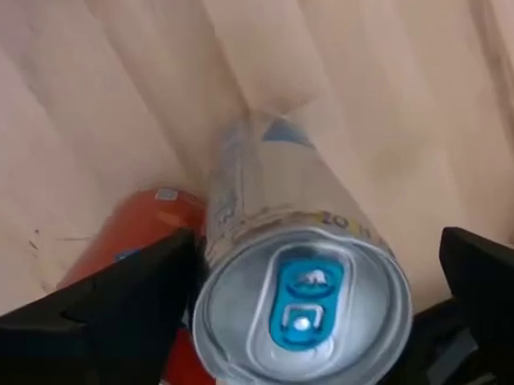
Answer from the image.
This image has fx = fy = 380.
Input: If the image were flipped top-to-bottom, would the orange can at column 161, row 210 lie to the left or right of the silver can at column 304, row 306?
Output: left
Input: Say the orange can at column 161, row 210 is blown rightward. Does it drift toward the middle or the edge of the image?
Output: the middle
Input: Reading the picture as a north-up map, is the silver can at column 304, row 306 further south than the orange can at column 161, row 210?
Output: yes
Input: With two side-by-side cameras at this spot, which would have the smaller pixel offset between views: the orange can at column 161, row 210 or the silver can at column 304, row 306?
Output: the orange can
